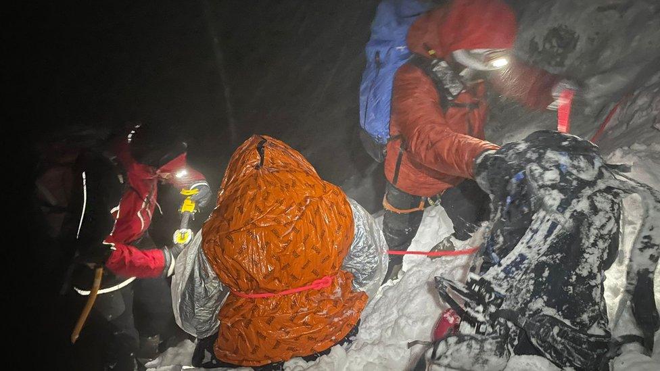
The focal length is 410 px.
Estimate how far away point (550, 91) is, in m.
2.002
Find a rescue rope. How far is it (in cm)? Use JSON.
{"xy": [310, 286], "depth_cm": 173.0}
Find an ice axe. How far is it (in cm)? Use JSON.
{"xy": [87, 305], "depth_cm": 227.2}
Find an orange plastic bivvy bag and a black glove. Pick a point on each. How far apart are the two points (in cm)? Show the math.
Orange plastic bivvy bag: at (280, 257), depth ≈ 161.5 cm
Black glove: at (491, 171), depth ≈ 154.7 cm
Gap across the image ≈ 87.2 cm
Depth gap = 161.5 - 154.7 = 6.8 cm
Total distance = sqrt(gap across the image^2 + depth gap^2) = sqrt(87.2^2 + 6.8^2) = 87.5 cm
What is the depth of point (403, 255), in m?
2.535
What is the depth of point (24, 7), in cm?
164.4
